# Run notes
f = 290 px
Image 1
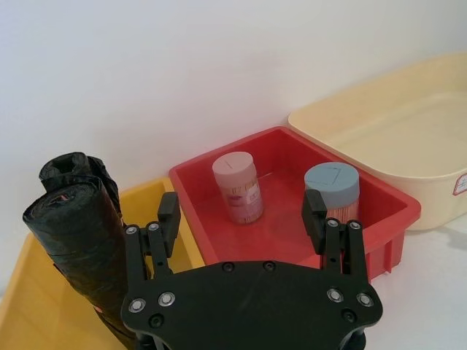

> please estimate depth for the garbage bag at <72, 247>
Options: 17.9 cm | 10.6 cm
17.9 cm
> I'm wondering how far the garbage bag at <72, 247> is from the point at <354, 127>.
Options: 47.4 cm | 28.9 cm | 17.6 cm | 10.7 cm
47.4 cm
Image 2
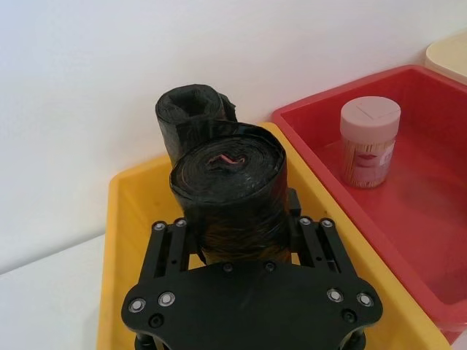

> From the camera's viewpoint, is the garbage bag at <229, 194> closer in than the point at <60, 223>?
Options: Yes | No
Yes
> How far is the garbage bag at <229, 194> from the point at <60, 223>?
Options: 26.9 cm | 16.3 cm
26.9 cm
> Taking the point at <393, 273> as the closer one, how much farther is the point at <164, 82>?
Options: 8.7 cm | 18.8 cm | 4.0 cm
8.7 cm
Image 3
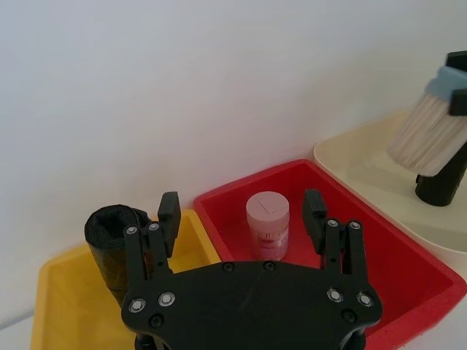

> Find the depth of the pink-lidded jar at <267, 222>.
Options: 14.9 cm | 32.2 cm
32.2 cm
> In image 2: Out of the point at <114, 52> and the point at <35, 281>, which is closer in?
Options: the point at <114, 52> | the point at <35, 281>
the point at <114, 52>
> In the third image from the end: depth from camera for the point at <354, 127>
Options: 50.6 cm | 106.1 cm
50.6 cm
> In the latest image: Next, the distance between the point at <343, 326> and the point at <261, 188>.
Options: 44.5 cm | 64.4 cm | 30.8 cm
30.8 cm
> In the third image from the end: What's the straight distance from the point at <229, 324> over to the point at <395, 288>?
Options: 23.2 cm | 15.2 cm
23.2 cm
